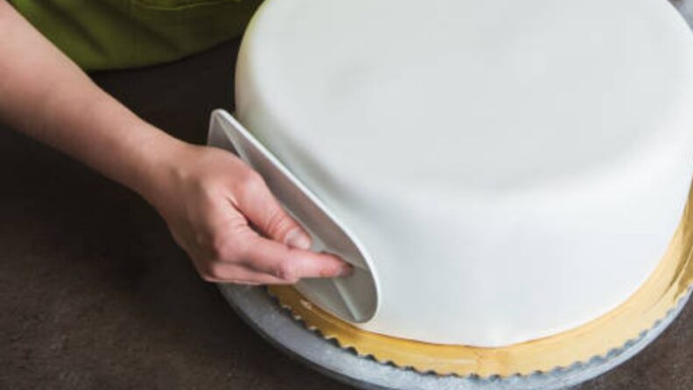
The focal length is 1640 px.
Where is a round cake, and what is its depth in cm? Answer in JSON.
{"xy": [480, 124], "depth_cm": 94.4}
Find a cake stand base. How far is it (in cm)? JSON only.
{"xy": [408, 378], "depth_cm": 97.3}
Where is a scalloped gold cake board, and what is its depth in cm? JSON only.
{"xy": [552, 345], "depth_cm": 99.1}
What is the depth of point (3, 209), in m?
1.099
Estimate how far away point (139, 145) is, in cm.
99.1
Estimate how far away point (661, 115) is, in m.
0.964
